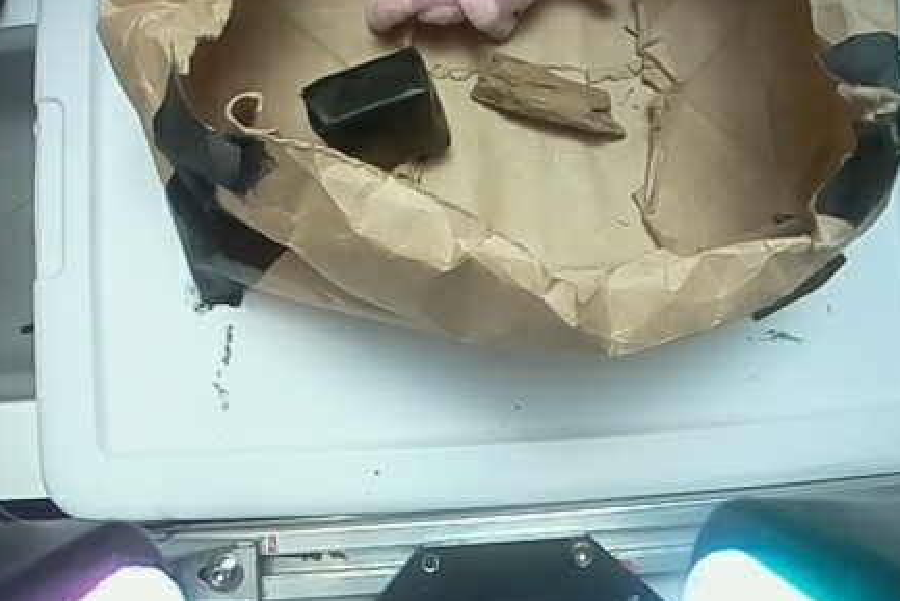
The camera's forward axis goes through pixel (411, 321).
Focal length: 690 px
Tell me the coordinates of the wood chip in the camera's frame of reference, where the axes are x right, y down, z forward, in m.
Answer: (0.061, -0.099, 0.300)
